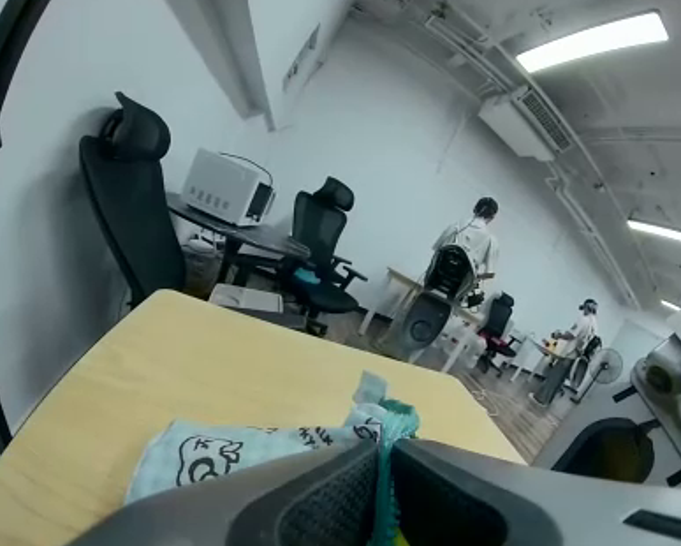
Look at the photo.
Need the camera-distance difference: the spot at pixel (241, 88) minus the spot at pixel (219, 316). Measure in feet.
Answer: 3.7 ft
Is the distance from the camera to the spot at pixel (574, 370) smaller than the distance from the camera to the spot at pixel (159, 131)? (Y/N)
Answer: N
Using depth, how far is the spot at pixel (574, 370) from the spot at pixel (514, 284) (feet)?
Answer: 5.3 ft
